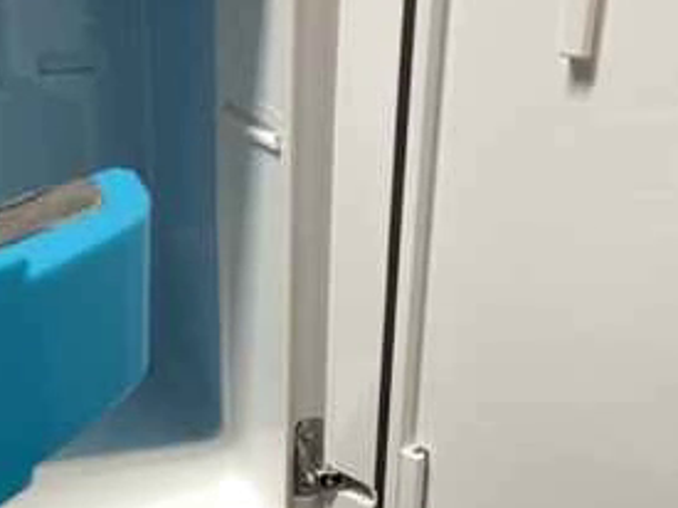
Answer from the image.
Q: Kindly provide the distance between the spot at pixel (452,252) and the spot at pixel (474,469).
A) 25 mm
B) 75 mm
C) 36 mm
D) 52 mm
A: B)
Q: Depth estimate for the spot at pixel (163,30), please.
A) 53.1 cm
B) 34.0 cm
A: A)
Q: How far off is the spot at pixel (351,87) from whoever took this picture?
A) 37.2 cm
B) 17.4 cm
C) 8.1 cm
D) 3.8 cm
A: A)
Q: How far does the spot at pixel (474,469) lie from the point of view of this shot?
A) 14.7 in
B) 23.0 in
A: A)
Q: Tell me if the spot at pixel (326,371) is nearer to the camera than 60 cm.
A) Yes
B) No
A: A)
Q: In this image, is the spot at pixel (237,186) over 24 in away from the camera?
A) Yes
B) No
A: B)
